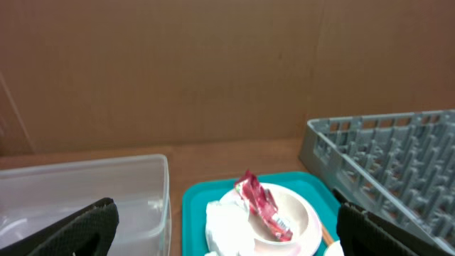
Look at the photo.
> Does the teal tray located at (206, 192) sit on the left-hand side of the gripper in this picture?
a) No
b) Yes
b
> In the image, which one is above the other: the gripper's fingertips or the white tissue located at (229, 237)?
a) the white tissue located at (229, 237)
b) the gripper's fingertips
b
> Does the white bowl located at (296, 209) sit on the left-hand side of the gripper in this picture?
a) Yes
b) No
b
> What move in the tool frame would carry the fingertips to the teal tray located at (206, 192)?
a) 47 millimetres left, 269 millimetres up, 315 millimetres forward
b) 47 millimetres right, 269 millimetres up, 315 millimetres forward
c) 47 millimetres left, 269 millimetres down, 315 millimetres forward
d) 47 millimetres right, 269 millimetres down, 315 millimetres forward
c
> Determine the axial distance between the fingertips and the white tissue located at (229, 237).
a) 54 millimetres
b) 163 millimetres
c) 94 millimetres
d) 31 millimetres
b
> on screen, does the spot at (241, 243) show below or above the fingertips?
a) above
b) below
b
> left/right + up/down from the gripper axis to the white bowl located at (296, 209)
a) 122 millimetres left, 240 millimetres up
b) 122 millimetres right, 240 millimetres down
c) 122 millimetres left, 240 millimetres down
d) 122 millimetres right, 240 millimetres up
b
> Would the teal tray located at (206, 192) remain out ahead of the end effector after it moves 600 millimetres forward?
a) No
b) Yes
a
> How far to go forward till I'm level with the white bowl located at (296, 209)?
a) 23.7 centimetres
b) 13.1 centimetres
a
